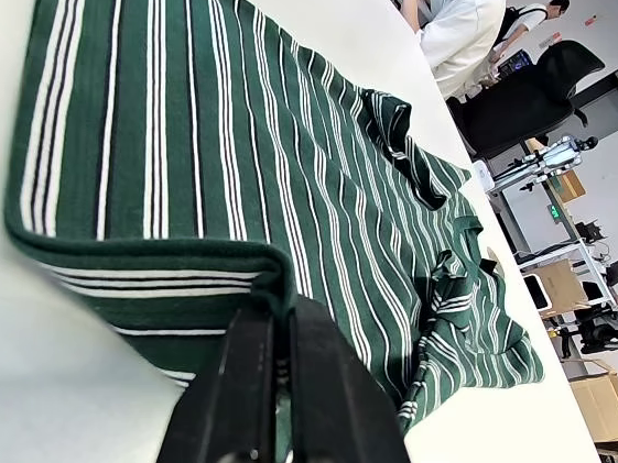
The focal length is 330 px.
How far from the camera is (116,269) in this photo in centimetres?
9.2

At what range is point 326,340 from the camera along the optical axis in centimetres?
7.0

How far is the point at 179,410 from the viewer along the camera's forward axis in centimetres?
5.7

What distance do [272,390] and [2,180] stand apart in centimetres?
10.7

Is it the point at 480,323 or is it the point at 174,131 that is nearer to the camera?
the point at 174,131

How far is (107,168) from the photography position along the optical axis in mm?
122

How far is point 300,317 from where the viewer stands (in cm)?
7.6

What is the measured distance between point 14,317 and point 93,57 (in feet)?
0.35

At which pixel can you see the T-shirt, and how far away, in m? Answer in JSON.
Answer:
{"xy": [220, 142], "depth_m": 0.170}

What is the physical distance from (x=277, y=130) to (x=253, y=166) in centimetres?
4.5

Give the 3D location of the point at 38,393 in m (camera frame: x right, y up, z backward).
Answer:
(-0.075, -0.045, -0.086)

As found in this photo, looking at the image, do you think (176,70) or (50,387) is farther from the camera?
(176,70)

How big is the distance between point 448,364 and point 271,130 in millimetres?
189

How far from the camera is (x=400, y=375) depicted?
18.6 cm

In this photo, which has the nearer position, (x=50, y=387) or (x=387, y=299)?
(x=50, y=387)

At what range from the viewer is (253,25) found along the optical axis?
26.3cm

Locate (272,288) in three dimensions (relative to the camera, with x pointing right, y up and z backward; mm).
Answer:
(-10, -15, -87)

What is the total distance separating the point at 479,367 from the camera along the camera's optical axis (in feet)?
0.92
